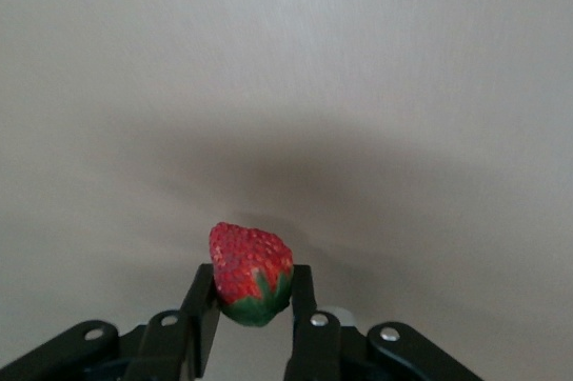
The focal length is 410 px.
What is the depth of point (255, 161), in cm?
19.0
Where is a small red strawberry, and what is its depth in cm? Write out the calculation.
Location: (251, 257)
Edges: (251, 228), (251, 325)
Apparent size = 325 − 228 = 97 px
Physical size ≈ 3.2 cm
Distance = focal length × physical size ÷ apparent size = 410 × 3.2 ÷ 97 = 13.5 cm
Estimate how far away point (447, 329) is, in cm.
19.9
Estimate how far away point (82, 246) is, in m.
0.20
